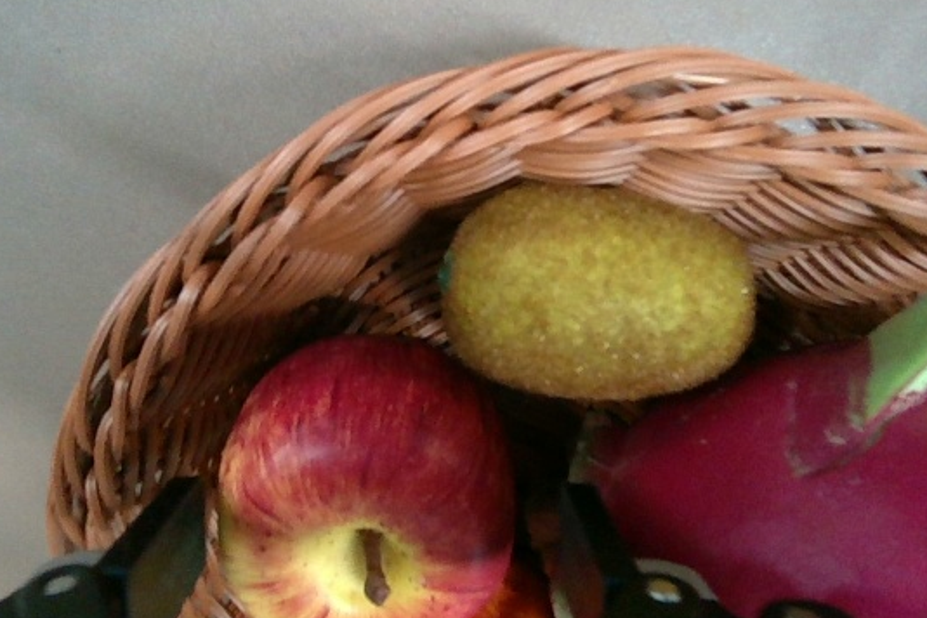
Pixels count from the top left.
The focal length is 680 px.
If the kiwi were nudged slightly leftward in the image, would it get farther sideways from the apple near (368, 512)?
no
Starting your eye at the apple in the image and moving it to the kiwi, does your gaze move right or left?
right
